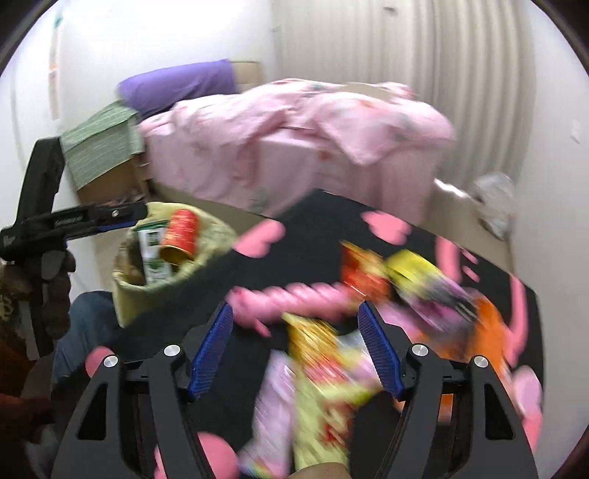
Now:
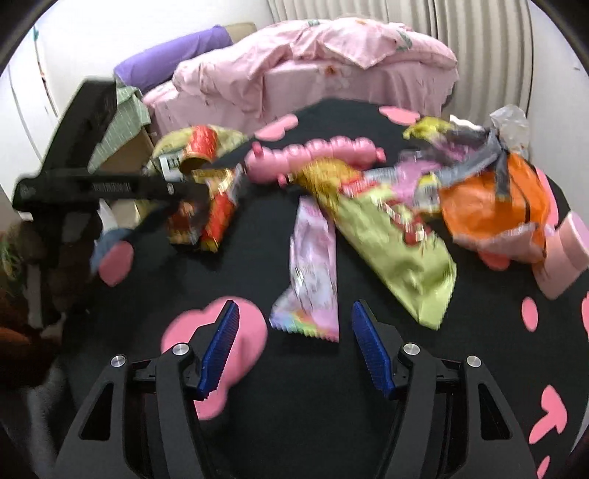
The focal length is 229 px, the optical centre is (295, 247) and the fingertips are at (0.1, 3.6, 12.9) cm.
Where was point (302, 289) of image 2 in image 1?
[263, 451]
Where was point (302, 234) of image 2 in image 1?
[267, 400]
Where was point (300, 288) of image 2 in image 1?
[262, 450]
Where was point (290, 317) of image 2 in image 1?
[253, 467]
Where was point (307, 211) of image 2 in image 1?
[277, 374]
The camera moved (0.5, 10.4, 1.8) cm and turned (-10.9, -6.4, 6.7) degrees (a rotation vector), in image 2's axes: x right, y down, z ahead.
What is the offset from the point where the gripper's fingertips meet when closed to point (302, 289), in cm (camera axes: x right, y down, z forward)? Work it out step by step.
In image 1: (263, 451)
Lens distortion: too large to triangulate
Depth ≈ 12.8 cm
Right of the camera = (x − centre x) × depth / focal length = (302 − 295) × 12.8 / 229 = 0.4 cm
Down from the camera = (y − centre y) × depth / focal length = (289 − 247) × 12.8 / 229 = 2.3 cm
From the fingertips = (right, down, depth) − fingertips = (0.4, 2.3, 12.8) − (0.1, 3.6, 12.9) = (0.3, -1.3, -0.1) cm
Between the fingers? maybe
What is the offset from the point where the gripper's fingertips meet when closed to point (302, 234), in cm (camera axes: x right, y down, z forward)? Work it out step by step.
In image 1: (267, 400)
Lens distortion: too large to triangulate
Depth ≈ 15.9 cm
Right of the camera = (x − centre x) × depth / focal length = (302 − 295) × 15.9 / 229 = 0.5 cm
Down from the camera = (y − centre y) × depth / focal length = (234 − 247) × 15.9 / 229 = -0.9 cm
From the fingertips = (right, down, depth) − fingertips = (0.5, -0.9, 15.9) − (0.1, 3.6, 12.9) = (0.4, -4.5, 3.0) cm
Between the fingers? no
